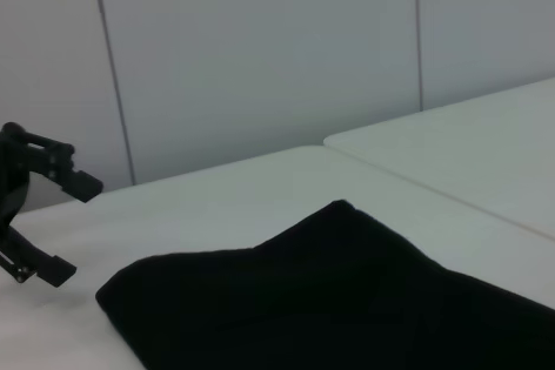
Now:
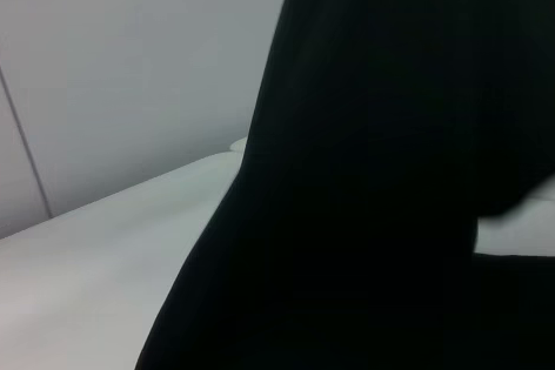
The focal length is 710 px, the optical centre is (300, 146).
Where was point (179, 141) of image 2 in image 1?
[273, 132]
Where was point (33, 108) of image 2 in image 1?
[134, 78]
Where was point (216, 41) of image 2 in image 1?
[329, 34]
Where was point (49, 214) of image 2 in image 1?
[133, 186]
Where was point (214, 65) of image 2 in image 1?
[323, 58]
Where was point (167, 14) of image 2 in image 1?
out of view
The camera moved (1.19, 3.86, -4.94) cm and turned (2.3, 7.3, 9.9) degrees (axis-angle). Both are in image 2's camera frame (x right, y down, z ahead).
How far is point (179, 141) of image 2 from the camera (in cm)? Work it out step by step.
Match in image 1: (273, 132)
Lens distortion: small
Corrected for the turn = (273, 132) rotated by (-2.3, -7.3, -9.9) degrees = (182, 173)
Parallax in y = 173 - 141 = 32 px
Pixels from centre = 173 - 146 = 27 px
Depth = (focal length × move down - pixels from centre × move ahead) / parallax = (710 × 3.86 - 27 × (-4.94)) / 32 = (2740.6 - (-133.38)) / 32 = 2873.98 / 32 = 89.8 cm
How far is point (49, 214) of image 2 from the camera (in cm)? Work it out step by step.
Match in image 1: (133, 186)
Lens distortion: small
Corrected for the turn = (133, 186) rotated by (-2.3, -7.3, -9.9) degrees = (46, 254)
Parallax in y = 254 - 214 = 40 px
Pixels from centre = 254 - 146 = 108 px
Depth = (focal length × move down - pixels from centre × move ahead) / parallax = (710 × 3.86 - 108 × (-4.94)) / 40 = (2740.6 - (-533.52)) / 40 = 3274.12 / 40 = 81.9 cm
